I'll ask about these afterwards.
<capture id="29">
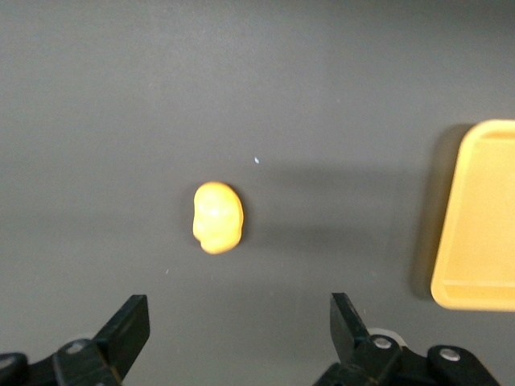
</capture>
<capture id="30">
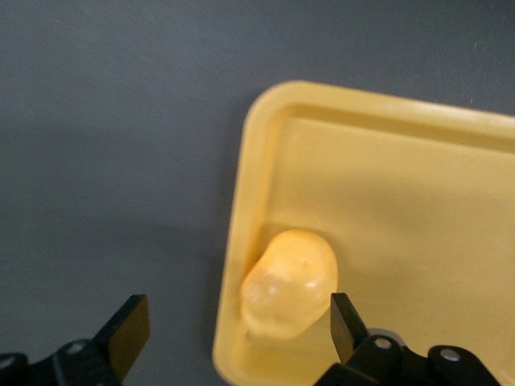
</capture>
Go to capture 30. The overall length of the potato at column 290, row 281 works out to nine centimetres.
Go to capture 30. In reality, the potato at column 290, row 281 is six centimetres wide.
